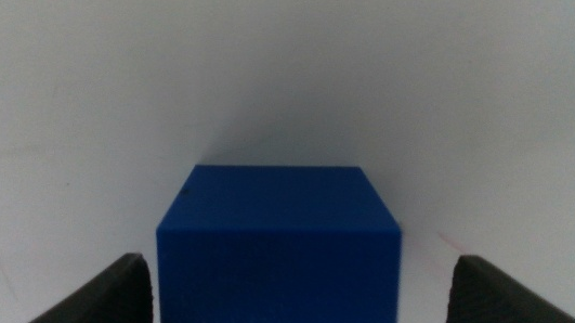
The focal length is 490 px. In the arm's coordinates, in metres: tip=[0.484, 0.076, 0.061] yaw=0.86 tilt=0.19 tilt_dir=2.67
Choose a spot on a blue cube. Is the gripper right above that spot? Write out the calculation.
Blue cube: pixel (277, 256)
Spot straight below the gripper: (302, 289)
Error right in the image ≈ -0.006 m
Error up in the image ≈ 0.012 m
Image right, in the arm's axes = (cos(yaw), sin(yaw)) = (cos(0.86), sin(0.86)) = (0.652, 0.758)
Image up, in the arm's axes = (-sin(yaw), cos(yaw)) = (-0.758, 0.652)
Move = error right × image right + error up × image up = -0.006 × (0.652, 0.758) + 0.012 × (-0.758, 0.652) = (-0.013, 0.003) m
Target = tip + move = (0.484, 0.076) + (-0.013, 0.003) = (0.471, 0.079) m
Distance to move = √((-0.013)² + 0.003²) = 0.013 m
Lined up (within 0.02 m)? 0.013 < 0.02, so yes
